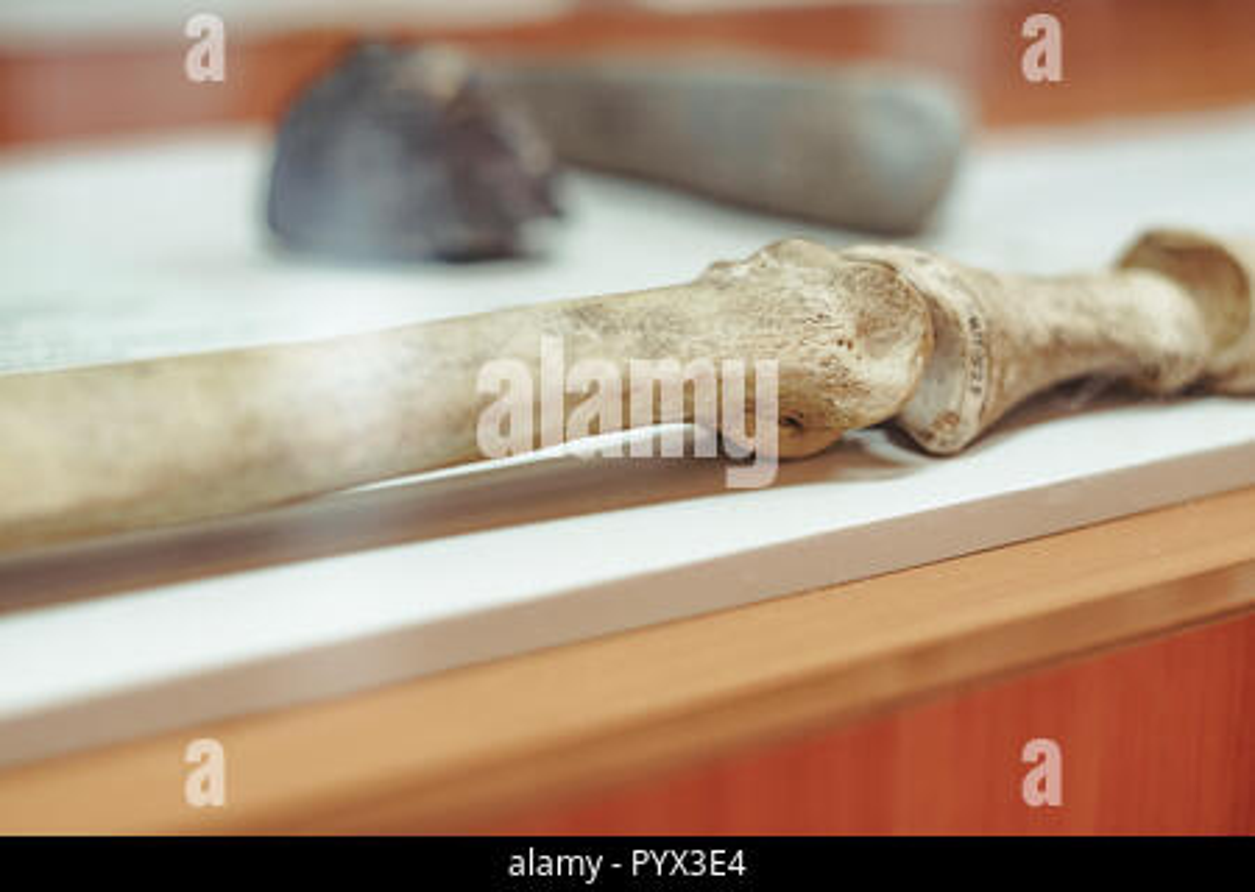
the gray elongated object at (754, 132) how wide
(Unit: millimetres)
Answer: 58 mm.
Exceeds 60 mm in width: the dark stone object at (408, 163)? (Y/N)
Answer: Y.
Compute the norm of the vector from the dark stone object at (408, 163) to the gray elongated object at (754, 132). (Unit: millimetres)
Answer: 164 mm.
